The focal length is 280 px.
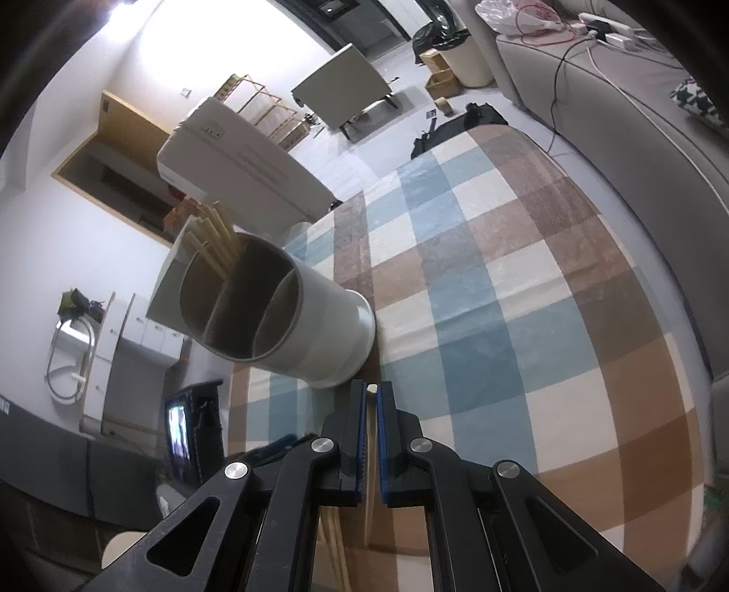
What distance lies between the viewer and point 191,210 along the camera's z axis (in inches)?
79.12

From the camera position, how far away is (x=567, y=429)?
0.16m

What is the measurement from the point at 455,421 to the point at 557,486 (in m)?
0.10

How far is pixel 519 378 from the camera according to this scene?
0.19m

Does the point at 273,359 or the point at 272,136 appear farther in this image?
the point at 272,136

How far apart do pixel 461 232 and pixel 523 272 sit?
8.8 centimetres

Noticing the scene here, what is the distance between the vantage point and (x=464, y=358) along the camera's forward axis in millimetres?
230

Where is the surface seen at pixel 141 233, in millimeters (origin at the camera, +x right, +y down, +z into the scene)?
(-2177, -788, 1893)

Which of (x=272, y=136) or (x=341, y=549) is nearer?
(x=341, y=549)

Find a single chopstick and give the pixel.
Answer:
[372,388]

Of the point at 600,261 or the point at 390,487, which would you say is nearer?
the point at 390,487

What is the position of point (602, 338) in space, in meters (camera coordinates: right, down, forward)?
(0.176, 0.016, 0.161)

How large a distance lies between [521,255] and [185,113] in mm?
3206

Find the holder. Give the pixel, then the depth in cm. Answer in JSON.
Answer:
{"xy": [291, 328], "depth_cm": 21.5}

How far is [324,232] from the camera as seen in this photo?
1.472ft

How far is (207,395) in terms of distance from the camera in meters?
0.18

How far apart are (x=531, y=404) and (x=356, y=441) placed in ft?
0.53

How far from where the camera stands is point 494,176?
0.28 m

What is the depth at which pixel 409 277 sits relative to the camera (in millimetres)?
302
